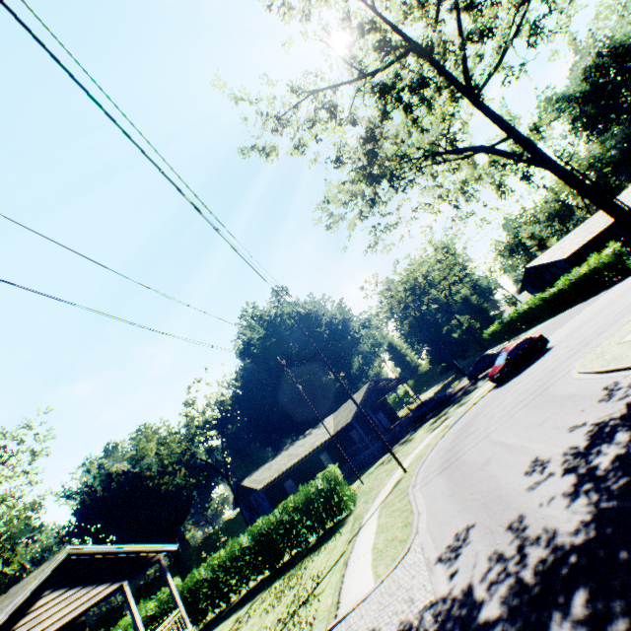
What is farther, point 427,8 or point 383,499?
point 383,499

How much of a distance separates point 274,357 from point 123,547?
117 feet

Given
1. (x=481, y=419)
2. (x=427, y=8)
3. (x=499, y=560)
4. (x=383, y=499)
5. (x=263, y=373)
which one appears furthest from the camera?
(x=263, y=373)

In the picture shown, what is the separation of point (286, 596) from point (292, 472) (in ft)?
64.5

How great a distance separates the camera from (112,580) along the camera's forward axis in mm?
13617

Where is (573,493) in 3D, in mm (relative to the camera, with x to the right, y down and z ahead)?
(5650, 3900, 6914)

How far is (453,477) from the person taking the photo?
41.8 ft

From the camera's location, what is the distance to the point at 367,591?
902 cm

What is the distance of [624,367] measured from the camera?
10.8 meters

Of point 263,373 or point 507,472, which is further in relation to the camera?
point 263,373

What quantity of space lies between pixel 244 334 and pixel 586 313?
5542 centimetres

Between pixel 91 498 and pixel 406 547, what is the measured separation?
6371cm

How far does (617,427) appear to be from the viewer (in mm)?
8031

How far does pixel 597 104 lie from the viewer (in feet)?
240

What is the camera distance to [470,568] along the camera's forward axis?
6973 millimetres

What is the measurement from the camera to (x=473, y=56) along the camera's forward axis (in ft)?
47.8

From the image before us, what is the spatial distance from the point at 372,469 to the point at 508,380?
1359cm

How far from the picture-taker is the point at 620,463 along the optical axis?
6742 millimetres

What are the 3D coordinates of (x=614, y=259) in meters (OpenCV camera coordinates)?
(26.57, -4.95, 28.02)

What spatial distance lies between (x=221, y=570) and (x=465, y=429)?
16.9 meters

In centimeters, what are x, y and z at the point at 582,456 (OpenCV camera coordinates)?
(670, 355, 792)

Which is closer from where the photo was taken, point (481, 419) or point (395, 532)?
point (395, 532)

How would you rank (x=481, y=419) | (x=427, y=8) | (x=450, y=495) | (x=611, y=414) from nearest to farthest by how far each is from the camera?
(x=611, y=414) < (x=450, y=495) < (x=427, y=8) < (x=481, y=419)
